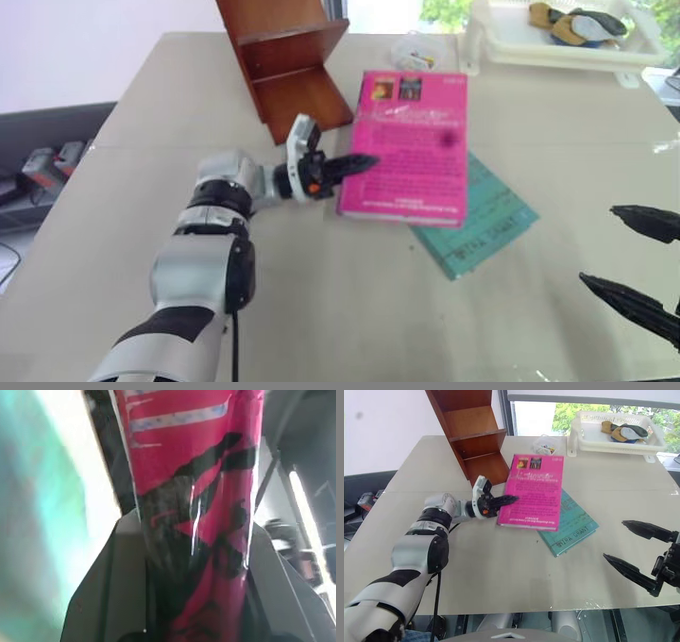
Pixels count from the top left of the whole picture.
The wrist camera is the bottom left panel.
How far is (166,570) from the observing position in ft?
0.20

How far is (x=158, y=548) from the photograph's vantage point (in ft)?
0.20

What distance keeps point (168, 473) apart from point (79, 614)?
1.07 inches

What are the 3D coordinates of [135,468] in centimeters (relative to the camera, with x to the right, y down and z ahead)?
(-0.5, -0.8, 6.0)

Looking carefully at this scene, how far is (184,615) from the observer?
0.212ft

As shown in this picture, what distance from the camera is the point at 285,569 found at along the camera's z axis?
0.07 meters

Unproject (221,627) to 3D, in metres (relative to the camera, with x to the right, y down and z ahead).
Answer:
(0.009, 0.019, 0.065)

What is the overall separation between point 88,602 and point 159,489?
2.2 centimetres

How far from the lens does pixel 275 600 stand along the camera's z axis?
0.06 meters

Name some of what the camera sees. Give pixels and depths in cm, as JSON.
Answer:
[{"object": "book", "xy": [187, 406], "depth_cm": 5.6}]

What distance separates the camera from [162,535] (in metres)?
0.06

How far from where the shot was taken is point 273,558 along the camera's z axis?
7.0 cm

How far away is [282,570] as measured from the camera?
69 millimetres
